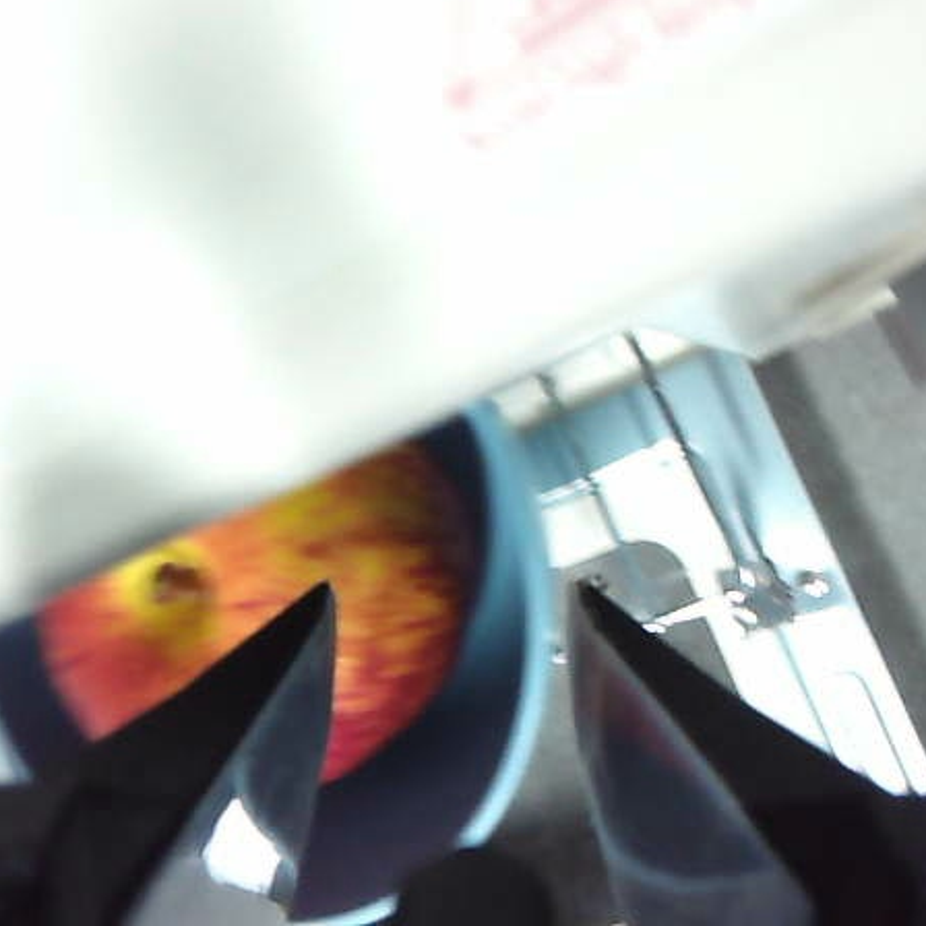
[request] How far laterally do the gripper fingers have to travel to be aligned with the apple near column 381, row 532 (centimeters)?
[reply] About 1.3 centimeters left.
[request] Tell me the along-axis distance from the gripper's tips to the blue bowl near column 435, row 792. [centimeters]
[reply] That'd be 1.0 centimeters.
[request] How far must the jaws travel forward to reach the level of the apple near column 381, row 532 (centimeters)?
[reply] Estimated 2.5 centimeters.
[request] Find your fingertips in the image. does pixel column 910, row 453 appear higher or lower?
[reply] Pixel column 910, row 453 is higher in the image.
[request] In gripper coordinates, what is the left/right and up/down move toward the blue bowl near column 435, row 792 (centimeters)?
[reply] It's 0.4 centimeters left and 4.3 centimeters down.
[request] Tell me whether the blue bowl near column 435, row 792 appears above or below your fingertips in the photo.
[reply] The blue bowl near column 435, row 792 appears below the fingertips in the photo.
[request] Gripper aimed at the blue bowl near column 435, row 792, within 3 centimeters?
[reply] no
